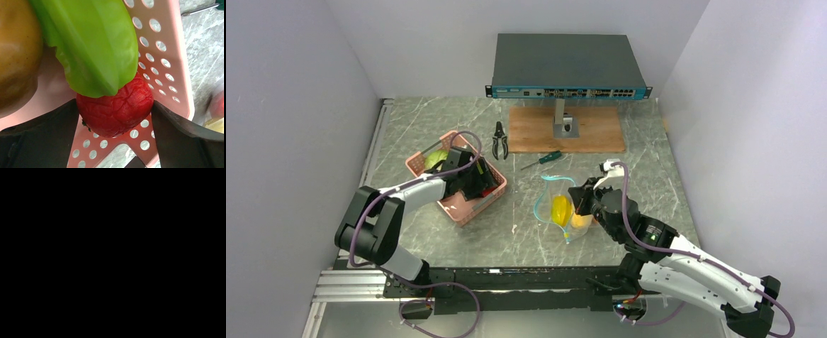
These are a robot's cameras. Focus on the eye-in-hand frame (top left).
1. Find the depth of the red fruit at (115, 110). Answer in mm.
107 mm
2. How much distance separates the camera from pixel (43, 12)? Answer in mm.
75 mm
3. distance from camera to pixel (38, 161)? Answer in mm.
78 mm
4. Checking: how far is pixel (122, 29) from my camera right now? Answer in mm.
81 mm
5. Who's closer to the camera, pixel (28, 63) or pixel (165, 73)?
pixel (28, 63)
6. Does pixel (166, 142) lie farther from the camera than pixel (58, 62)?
no
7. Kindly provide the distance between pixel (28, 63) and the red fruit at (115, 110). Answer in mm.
60 mm
